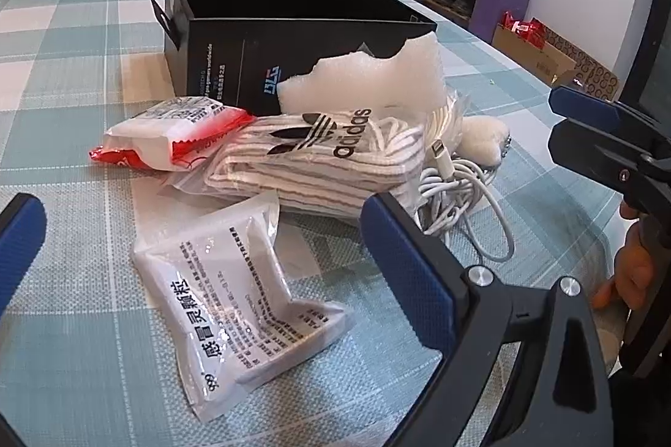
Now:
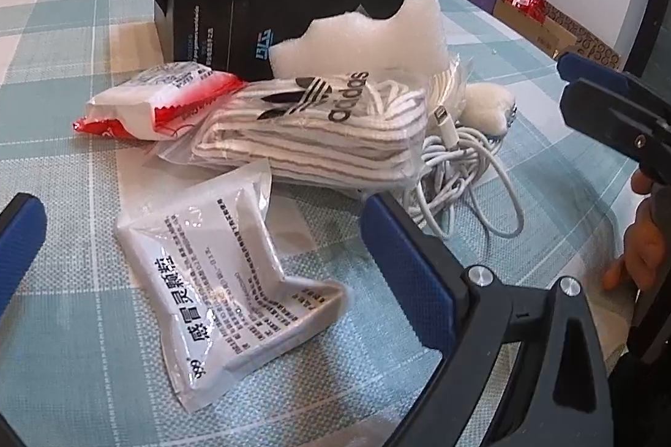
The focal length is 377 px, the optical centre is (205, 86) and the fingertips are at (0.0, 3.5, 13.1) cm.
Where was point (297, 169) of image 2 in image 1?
[303, 199]
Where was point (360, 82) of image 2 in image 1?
[363, 119]
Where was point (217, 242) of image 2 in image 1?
[229, 267]
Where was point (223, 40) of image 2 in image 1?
[234, 76]
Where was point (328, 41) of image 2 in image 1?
[333, 79]
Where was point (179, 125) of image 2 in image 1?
[193, 157]
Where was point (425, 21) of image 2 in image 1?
[425, 62]
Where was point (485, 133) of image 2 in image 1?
[479, 164]
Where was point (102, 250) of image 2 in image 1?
[119, 273]
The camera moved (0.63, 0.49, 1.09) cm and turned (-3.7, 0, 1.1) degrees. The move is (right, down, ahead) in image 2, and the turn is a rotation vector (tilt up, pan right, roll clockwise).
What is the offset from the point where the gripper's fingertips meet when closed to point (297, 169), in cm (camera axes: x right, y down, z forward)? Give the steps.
In image 1: (303, 199)
Lens distortion: small
Without the rotation = (303, 199) rotated by (3.7, 0, -1.1) degrees = (303, 171)
Shift in x = 303 − 297 = 6 px, too small to triangulate
Estimated depth ≈ 14.0 cm
Right of the camera ≈ 3.6 cm
Down from the camera ≈ 3.2 cm
Offset = (right, down, depth) − fingertips = (3.6, 3.2, 14.0) − (0.0, 3.5, 13.1) = (3.6, -0.3, 0.9) cm
Between the fingers? maybe
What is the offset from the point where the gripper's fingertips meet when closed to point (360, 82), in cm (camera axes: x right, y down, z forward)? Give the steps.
In image 1: (363, 119)
Lens distortion: too large to triangulate
Estimated depth ≈ 14.9 cm
Right of the camera ≈ 6.5 cm
Down from the camera ≈ -0.2 cm
Offset = (right, down, depth) − fingertips = (6.5, -0.2, 14.9) − (0.0, 3.5, 13.1) = (6.5, -3.7, 1.8) cm
Between the fingers? no
